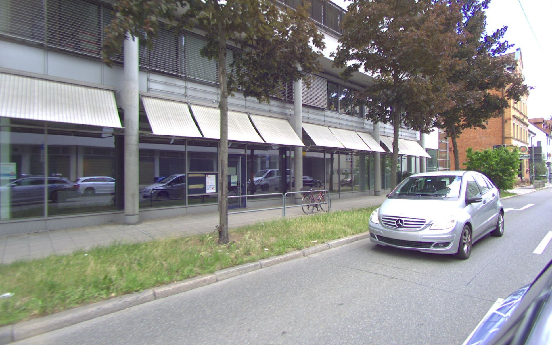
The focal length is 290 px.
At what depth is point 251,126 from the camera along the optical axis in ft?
38.4

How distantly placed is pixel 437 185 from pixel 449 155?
25.3 meters

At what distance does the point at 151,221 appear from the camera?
9091mm

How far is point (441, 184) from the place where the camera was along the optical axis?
7.75m

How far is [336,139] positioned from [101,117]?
10.8 metres

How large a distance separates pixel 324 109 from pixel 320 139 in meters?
2.68

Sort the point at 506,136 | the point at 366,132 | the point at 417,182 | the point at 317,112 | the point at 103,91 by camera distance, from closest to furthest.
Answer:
the point at 417,182, the point at 103,91, the point at 317,112, the point at 366,132, the point at 506,136

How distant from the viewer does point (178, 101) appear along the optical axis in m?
10.2

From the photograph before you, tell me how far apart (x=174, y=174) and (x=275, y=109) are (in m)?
6.45

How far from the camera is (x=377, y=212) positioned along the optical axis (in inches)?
247

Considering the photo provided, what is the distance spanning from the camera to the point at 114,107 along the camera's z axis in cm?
935

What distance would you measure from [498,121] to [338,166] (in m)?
25.0

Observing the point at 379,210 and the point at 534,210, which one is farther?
the point at 534,210

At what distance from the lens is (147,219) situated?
30.9ft

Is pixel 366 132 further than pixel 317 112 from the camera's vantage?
Yes

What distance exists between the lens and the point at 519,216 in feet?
31.8

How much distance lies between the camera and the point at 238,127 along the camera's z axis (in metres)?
11.1

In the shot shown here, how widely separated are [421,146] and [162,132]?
20.7 meters

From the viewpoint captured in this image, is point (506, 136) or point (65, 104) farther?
point (506, 136)

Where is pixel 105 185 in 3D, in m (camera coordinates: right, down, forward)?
(-7.64, 0.74, 13.10)

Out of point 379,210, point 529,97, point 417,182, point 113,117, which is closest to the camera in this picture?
point 379,210

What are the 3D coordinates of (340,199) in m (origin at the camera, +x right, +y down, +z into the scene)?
(3.71, 1.59, 15.42)

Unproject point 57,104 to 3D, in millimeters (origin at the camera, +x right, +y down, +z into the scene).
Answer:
(-5559, -1612, 7396)
